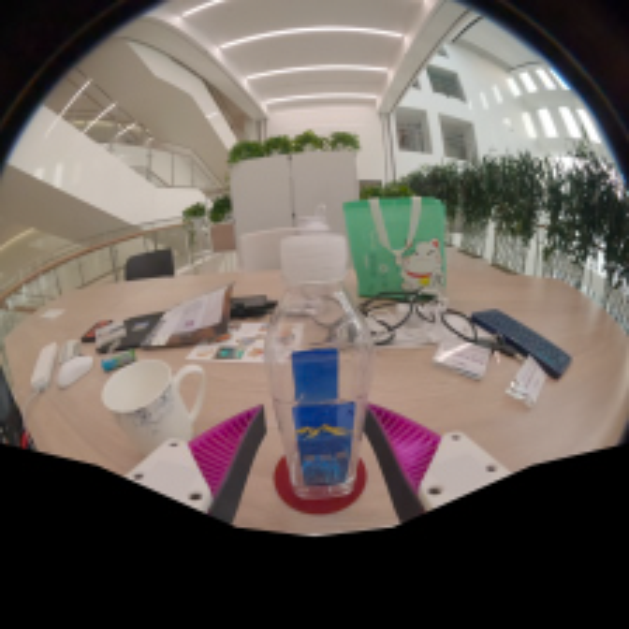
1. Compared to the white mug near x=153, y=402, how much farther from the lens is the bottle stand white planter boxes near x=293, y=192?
about 264.1 centimeters
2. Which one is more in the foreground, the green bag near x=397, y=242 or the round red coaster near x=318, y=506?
the round red coaster
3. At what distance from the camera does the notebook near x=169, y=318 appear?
about 54.1 centimeters
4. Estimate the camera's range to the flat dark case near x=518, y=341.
about 35.2 centimeters
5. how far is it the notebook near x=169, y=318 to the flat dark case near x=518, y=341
about 78.8 centimeters
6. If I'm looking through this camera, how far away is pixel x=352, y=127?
about 561.7 centimeters
